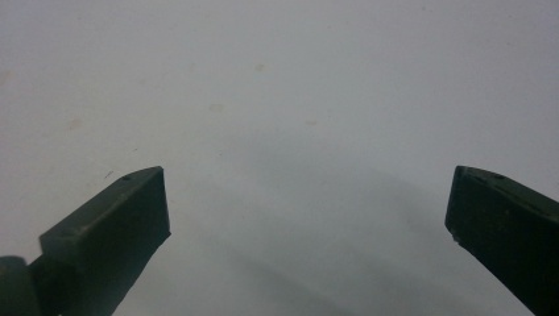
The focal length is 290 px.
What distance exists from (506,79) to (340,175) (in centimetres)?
13.2

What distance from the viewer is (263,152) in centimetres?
16.8

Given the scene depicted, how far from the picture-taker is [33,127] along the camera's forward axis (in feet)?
0.630

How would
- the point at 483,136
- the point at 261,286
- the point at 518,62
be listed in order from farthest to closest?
the point at 518,62
the point at 483,136
the point at 261,286

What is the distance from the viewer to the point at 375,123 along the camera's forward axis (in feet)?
0.567

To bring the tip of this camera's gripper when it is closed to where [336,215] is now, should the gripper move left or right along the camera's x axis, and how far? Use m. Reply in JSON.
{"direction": "right", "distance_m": 0.020}

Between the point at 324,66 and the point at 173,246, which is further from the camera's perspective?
the point at 324,66

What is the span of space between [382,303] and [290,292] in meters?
0.040

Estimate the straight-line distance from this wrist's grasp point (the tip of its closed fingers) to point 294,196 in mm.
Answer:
41

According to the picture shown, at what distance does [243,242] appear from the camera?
0.140m

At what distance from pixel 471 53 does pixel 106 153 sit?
253 mm

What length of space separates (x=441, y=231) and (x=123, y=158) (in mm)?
178

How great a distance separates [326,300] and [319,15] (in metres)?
0.210

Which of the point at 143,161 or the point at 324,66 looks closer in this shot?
the point at 143,161

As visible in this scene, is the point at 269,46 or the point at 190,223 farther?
the point at 269,46

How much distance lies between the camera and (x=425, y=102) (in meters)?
0.179

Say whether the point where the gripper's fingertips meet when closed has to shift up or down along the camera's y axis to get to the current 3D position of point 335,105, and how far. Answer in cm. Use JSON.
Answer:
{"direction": "up", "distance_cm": 3.9}

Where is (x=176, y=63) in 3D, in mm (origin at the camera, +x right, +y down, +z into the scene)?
(-77, -70, 214)

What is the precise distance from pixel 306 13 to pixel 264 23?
0.036 m

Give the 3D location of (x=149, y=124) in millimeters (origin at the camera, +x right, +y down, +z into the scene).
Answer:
(-84, -22, 185)

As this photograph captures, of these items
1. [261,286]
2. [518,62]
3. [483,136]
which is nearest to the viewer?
[261,286]

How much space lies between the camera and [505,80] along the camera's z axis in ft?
0.601

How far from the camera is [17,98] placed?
209 millimetres

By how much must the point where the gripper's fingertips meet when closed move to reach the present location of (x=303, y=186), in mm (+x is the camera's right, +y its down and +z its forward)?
(4, 9, 41)

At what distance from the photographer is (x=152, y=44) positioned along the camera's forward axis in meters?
0.229

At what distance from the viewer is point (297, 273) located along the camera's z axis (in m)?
0.131

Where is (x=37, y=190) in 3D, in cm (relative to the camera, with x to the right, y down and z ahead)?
(-14.0, 1.9, 16.5)
